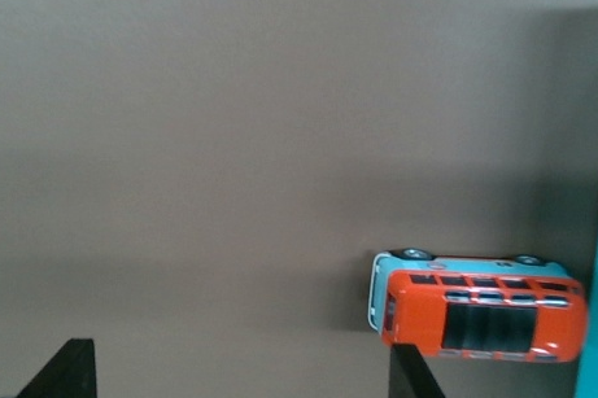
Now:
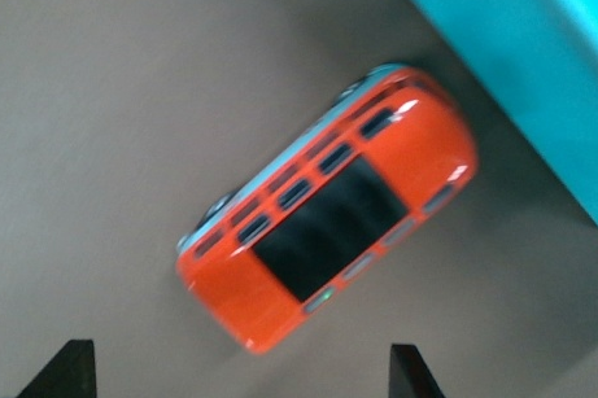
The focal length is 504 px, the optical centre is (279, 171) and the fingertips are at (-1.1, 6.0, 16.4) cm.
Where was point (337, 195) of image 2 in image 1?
[511, 316]
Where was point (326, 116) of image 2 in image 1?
[512, 264]
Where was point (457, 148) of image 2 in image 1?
[572, 343]
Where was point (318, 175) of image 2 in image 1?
[508, 299]
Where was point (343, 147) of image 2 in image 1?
[530, 296]
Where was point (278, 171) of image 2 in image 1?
[481, 276]
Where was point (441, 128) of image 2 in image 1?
[575, 328]
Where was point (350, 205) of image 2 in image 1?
[512, 327]
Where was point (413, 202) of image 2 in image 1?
[533, 350]
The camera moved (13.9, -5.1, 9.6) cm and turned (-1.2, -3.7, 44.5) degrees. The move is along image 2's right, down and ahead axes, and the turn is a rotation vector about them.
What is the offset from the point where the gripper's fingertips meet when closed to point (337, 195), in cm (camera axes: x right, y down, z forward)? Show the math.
Match in image 1: (511, 316)
Lens distortion: small
Corrected for the turn = (511, 316) rotated by (1.2, 3.7, -44.5) degrees = (581, 88)
Disparity in x = 581 - 337 = 244 px
Pixels from centre = 581 - 279 = 302 px
Depth = (focal length * move right - pixels from centre * move ahead) / disparity = (504 * 13.9 - 302 * 9.6) / 244 = (7005.6 - 2899.2) / 244 = 4106.4 / 244 = 16.8 cm
Right of the camera = (x - centre x) * depth / focal length = (337 - 279) * 16.8 / 504 = 1.9 cm
Down from the camera = (y - centre y) * depth / focal length = (195 - 171) * 16.8 / 504 = 0.8 cm
From the fingertips = (right, down, depth) - fingertips = (1.9, 0.8, 16.8) - (-1.1, 6.0, 16.4) = (3.0, -5.2, 0.4) cm
Between the fingers? no
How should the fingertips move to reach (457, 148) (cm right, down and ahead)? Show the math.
Match in image 1: (572, 343)
Lens distortion: small
Corrected for the turn = (572, 343) rotated by (1.2, 3.7, -44.5) degrees = (649, 63)
Disparity in x = 649 - 457 = 192 px
Pixels from centre = 649 - 279 = 370 px
Depth = (focal length * move right - pixels from centre * move ahead) / disparity = (504 * 13.9 - 370 * 9.6) / 192 = (7005.6 - 3552) / 192 = 3453.6 / 192 = 18.0 cm
Right of the camera = (x - centre x) * depth / focal length = (457 - 279) * 18.0 / 504 = 6.4 cm
Down from the camera = (y - centre y) * depth / focal length = (148 - 171) * 18.0 / 504 = -0.8 cm
From the fingertips = (right, down, depth) - fingertips = (6.4, -0.8, 18.0) - (-1.1, 6.0, 16.4) = (7.5, -6.8, 1.6) cm
Between the fingers? no
